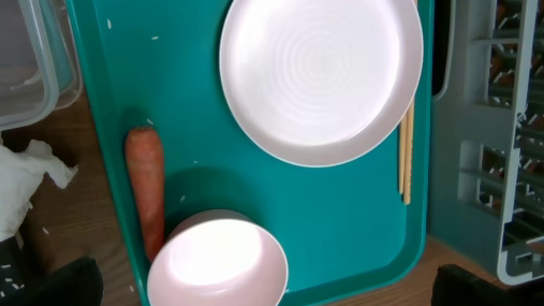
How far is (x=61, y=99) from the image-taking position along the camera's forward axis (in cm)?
26.4

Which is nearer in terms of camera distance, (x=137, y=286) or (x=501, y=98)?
(x=501, y=98)

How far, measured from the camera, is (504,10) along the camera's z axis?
0.884 ft

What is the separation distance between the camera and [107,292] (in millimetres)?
326

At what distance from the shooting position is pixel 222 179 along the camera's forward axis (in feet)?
1.054

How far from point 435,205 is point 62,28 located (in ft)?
1.233

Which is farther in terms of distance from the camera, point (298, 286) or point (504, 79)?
point (298, 286)

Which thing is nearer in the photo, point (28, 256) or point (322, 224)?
point (28, 256)

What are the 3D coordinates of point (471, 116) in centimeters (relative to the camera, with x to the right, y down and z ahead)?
(17.4, -3.2, 30.4)

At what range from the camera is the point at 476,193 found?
1.038 ft

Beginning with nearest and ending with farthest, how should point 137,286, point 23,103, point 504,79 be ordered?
point 23,103 → point 504,79 → point 137,286

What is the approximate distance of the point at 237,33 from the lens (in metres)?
0.285

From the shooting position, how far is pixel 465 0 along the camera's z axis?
11.35 inches

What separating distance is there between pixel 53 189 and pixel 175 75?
5.51 inches

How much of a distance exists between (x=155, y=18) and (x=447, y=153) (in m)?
0.289

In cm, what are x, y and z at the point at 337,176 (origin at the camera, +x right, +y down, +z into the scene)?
(6.6, 2.4, 35.2)

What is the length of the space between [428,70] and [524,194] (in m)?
0.211

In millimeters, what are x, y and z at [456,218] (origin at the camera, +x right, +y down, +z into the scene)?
(182, 65, 344)

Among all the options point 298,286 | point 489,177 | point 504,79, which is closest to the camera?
point 504,79

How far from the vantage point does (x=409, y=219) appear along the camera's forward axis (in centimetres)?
38.9

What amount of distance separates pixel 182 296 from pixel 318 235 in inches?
5.74

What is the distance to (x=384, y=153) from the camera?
1.174 ft

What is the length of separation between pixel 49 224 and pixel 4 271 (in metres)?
0.054
